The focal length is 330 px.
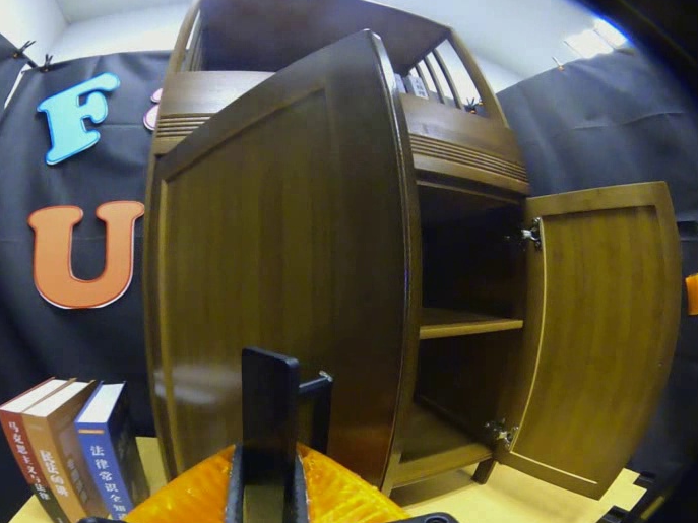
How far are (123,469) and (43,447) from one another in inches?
4.29

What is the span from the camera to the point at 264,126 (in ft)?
0.637

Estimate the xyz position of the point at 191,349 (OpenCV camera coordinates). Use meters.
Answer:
(-0.132, 0.084, 0.241)

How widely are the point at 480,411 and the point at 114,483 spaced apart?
619mm

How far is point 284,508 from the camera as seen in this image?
8.7cm

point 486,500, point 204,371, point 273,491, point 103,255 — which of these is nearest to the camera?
point 273,491

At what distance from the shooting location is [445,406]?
2.114ft

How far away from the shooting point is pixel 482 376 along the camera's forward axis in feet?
1.818

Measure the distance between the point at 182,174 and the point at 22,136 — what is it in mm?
837

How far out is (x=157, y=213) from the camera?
28.6 centimetres

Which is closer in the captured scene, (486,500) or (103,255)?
(486,500)

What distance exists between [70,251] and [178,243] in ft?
1.929

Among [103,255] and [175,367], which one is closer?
[175,367]

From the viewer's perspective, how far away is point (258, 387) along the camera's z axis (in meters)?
0.112

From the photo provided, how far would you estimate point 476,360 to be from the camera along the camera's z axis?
580 millimetres

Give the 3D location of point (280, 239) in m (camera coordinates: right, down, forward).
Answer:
(-0.038, -0.015, 0.180)

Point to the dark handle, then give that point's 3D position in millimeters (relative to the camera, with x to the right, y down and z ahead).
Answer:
[270, 420], at (-27, 67, 105)

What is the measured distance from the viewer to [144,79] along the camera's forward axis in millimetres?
690
